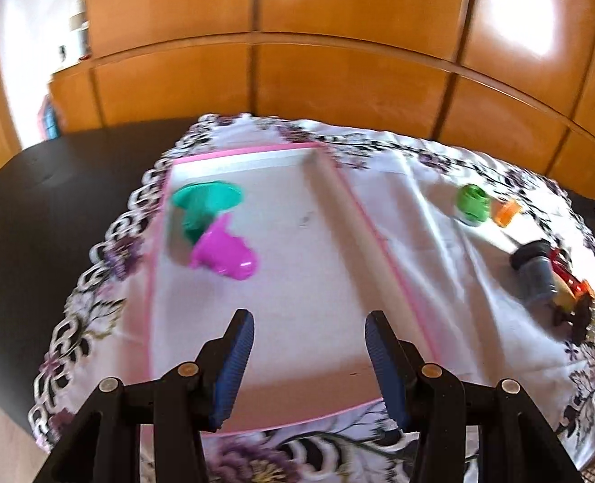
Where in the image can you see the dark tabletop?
[39,208]

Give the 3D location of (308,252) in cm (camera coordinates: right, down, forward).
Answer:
(1.0, 1.0, 25.2)

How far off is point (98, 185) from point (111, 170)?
0.038m

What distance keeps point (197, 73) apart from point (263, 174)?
30.6 cm

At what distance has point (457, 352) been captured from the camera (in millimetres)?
189

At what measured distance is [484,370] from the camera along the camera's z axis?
0.176m

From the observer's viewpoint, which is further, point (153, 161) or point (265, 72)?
point (265, 72)

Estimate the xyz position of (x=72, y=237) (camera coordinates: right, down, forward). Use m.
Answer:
(-0.275, -0.005, 0.258)

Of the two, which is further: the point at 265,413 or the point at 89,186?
the point at 89,186

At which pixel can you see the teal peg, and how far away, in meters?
[209, 198], 0.249 meters

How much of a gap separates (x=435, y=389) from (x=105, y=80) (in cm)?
70.9

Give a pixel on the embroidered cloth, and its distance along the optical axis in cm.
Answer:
(446, 271), 25.0 cm

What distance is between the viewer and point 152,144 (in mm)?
409

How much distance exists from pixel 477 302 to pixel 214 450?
0.257 meters

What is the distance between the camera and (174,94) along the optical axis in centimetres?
46.9

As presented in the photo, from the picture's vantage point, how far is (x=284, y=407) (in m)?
0.160

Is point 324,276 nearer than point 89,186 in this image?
Yes

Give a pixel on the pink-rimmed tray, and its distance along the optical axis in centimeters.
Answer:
(373,239), 22.9 centimeters

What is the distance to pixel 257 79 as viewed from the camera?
0.453 m

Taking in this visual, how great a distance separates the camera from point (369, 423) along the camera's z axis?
0.152m

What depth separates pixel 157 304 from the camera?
0.661ft
